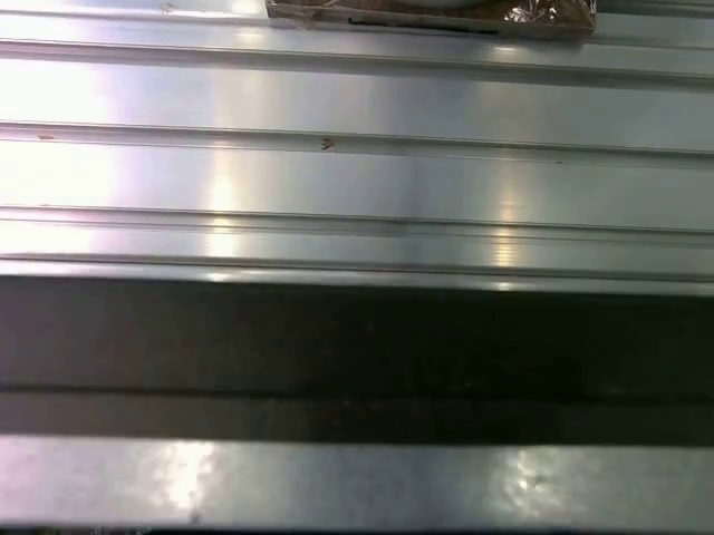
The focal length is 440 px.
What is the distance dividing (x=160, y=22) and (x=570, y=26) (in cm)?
19.9

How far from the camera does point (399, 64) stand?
21.6cm

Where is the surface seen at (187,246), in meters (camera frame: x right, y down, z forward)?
(-0.078, -0.012, 0.208)

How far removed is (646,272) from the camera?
0.21 metres

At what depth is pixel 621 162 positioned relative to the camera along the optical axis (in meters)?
0.22

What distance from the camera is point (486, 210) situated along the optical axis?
0.21 metres

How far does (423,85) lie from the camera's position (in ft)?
0.71

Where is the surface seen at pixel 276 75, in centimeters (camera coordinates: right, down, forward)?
(-3.8, -9.6, 21.4)

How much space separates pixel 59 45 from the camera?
0.21 metres

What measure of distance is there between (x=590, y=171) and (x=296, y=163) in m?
0.15

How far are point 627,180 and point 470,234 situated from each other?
85mm

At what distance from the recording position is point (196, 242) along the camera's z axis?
0.21 metres

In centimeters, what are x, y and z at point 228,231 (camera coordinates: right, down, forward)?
(-6.0, -2.0, 21.0)

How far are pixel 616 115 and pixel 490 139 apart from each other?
2.60 inches

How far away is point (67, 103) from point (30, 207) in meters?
0.05

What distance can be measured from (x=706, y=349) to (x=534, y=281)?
95 millimetres

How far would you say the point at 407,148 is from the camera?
217mm

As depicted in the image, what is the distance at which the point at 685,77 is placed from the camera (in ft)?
0.73
